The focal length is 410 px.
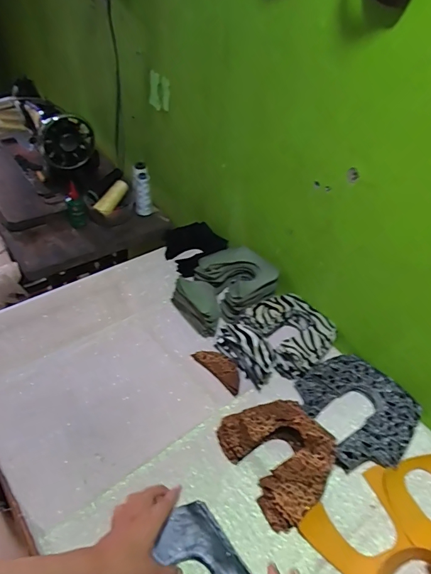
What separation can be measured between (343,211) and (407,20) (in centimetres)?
28.6

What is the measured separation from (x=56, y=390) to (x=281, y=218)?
21.68 inches

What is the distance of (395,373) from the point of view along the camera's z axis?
74.5cm

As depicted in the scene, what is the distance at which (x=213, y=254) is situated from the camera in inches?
36.19

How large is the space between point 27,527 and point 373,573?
46.8 cm

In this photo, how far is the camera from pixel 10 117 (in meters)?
1.365

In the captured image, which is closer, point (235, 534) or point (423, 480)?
point (235, 534)

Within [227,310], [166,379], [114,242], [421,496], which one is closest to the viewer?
[421,496]

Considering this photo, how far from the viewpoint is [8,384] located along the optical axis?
72.5 centimetres

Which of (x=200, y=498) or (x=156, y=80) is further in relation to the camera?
(x=156, y=80)

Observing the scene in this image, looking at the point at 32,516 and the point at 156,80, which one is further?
the point at 156,80

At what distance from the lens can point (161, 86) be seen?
1.010 m

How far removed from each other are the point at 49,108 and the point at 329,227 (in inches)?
33.38

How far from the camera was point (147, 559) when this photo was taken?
1.579 feet

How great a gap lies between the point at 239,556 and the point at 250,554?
0.022m

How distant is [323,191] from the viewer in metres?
0.720

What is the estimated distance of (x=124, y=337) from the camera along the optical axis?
812 millimetres

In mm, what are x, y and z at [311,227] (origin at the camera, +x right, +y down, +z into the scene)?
(188, -118, 800)

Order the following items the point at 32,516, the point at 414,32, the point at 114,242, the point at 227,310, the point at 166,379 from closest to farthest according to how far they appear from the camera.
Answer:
the point at 414,32
the point at 32,516
the point at 166,379
the point at 227,310
the point at 114,242

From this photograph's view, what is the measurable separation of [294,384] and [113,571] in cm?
41.9

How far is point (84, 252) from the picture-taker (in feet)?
3.311

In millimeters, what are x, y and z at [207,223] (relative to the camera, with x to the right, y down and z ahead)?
(-20, -161, 1030)

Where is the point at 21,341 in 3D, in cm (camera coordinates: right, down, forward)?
(-37.3, 10.6, 78.6)
